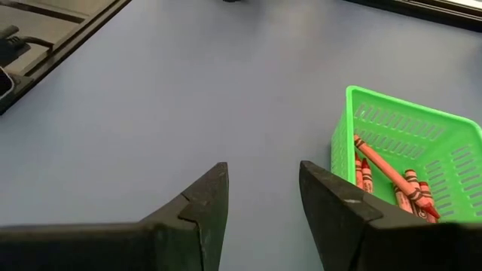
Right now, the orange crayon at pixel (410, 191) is 16 cm from the gripper tips.
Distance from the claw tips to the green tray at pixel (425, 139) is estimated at 19 cm.
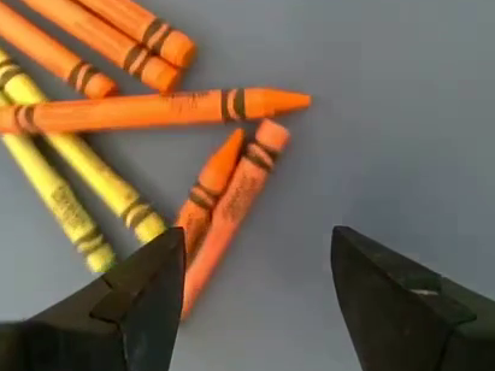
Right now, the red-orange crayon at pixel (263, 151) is 3 cm from the gripper tips.
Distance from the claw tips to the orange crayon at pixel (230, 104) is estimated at 4 cm.
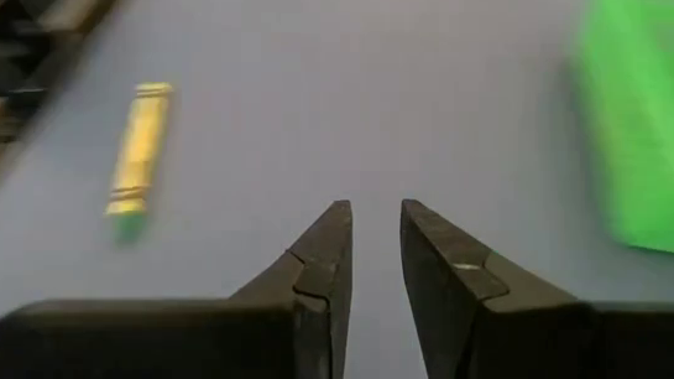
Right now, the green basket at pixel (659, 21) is 22 cm from the gripper tips.
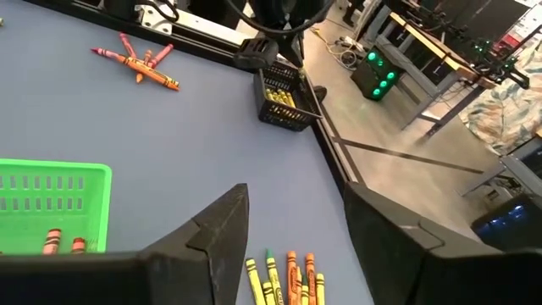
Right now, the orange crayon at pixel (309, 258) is 24 cm from the gripper tips.
